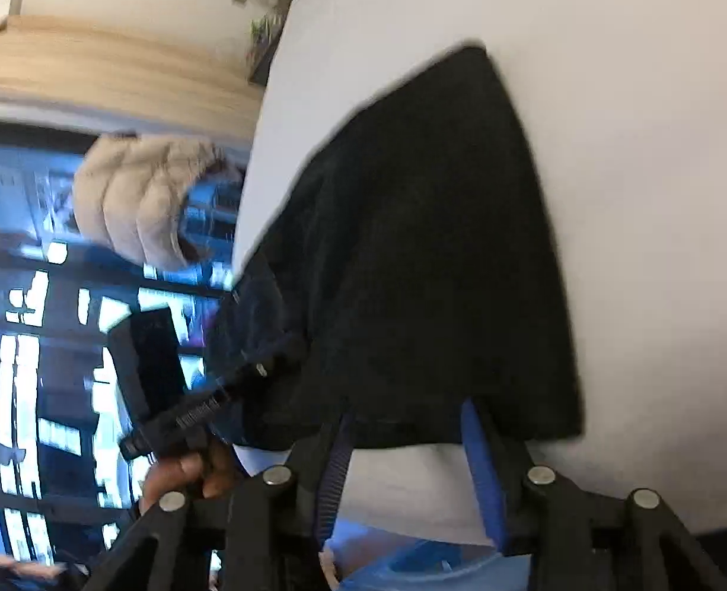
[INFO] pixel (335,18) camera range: 53.8 cm
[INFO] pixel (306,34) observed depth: 68.8 cm
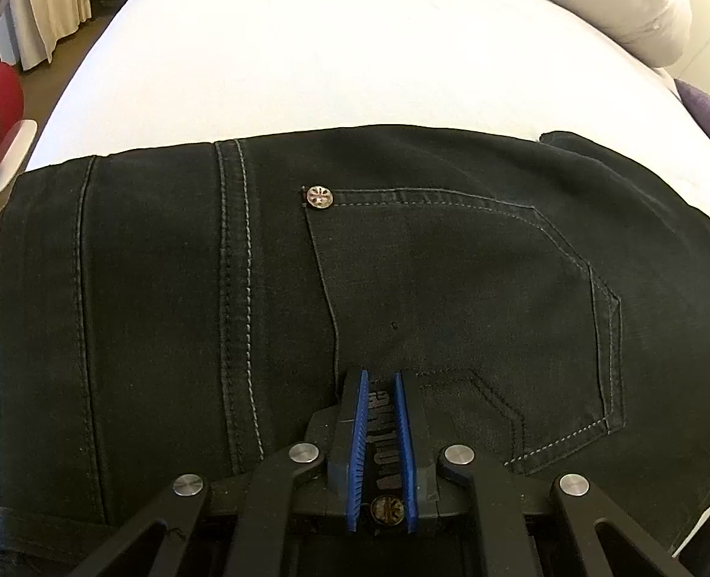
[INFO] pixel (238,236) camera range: 14.1 cm
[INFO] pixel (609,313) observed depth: 16.6 cm
